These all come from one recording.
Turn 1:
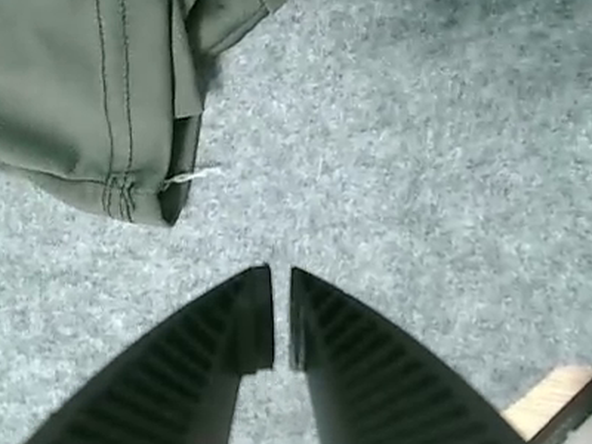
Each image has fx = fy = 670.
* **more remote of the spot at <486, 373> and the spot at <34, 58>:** spot at <486, 373>
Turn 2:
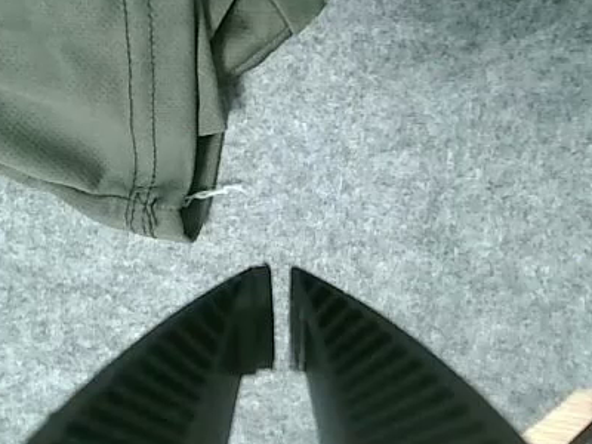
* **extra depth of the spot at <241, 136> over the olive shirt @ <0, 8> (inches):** 2
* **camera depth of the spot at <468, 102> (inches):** 8
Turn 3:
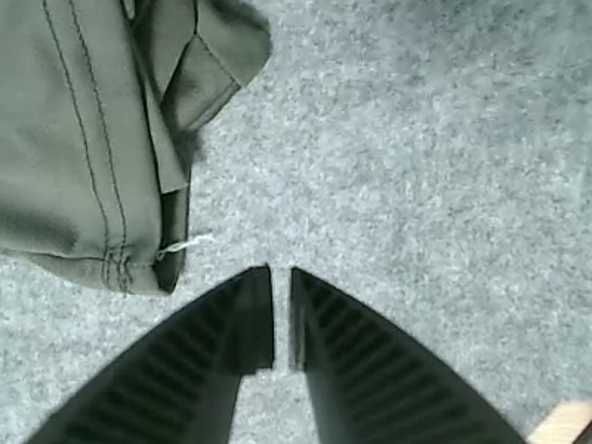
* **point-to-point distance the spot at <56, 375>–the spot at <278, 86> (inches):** 6
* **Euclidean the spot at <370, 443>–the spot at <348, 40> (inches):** 5
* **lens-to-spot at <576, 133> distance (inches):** 8
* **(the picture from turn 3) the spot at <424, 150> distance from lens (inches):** 8
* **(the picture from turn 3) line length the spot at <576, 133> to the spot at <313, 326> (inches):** 5
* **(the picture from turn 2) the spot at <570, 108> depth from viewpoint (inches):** 8
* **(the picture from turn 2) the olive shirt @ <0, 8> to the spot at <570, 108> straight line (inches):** 6
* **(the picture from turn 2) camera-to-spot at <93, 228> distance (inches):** 9
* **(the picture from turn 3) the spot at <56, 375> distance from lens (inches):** 10
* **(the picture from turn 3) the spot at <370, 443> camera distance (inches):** 4
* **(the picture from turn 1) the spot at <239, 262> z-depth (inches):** 9
